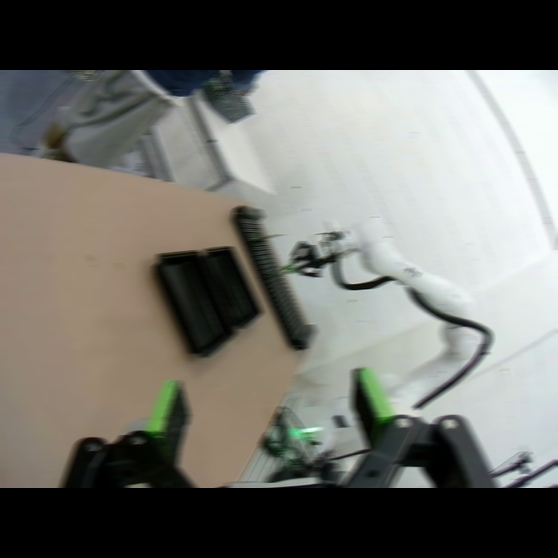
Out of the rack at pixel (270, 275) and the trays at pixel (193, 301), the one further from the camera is the rack.
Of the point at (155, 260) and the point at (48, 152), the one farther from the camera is the point at (48, 152).
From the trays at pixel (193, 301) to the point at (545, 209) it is 91.5 inches.
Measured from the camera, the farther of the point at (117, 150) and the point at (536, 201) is the point at (536, 201).
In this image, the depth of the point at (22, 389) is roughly 8.9 inches.
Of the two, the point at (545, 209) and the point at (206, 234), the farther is the point at (545, 209).
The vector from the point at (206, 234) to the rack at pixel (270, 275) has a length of 11.7 inches.
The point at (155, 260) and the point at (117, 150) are 35.2 inches apart.
